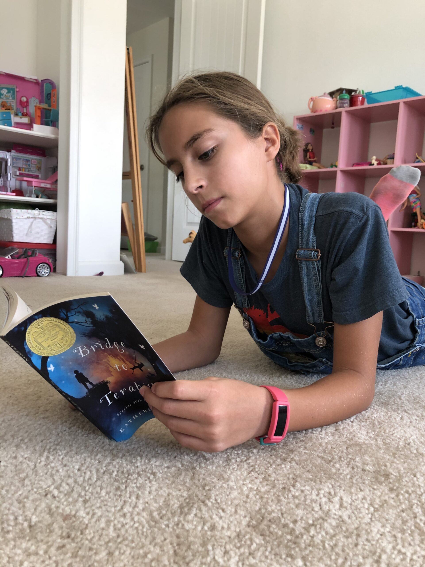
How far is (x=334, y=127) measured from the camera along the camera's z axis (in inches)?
108

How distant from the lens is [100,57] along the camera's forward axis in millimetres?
2248

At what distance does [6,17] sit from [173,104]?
2792 millimetres

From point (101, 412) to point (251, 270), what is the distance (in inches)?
13.5

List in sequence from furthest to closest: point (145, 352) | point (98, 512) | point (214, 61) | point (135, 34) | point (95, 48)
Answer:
point (135, 34), point (214, 61), point (95, 48), point (145, 352), point (98, 512)

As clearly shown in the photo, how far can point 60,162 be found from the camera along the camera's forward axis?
229cm

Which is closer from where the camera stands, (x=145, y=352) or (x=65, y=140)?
(x=145, y=352)

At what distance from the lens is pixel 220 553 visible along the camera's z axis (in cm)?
34

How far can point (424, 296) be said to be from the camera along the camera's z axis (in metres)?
0.83

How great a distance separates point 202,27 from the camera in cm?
312

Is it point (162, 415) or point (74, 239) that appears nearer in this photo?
point (162, 415)

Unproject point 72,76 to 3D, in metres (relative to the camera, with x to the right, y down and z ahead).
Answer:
(-0.72, -1.06, 2.18)

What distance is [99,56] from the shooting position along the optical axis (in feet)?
7.36

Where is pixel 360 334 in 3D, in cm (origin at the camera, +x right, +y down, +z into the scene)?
(20, 7, 58)

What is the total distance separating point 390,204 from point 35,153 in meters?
2.28

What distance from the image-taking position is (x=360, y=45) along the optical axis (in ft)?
8.50

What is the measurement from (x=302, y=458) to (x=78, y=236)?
6.63 feet

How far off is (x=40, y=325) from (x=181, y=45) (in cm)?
333

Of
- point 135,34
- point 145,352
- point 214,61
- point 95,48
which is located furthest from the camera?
point 135,34

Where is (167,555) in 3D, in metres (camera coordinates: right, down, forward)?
(-0.04, 0.22, 0.34)

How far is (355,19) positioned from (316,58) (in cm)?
31

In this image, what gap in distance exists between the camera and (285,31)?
296cm

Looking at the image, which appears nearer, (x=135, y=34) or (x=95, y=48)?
(x=95, y=48)
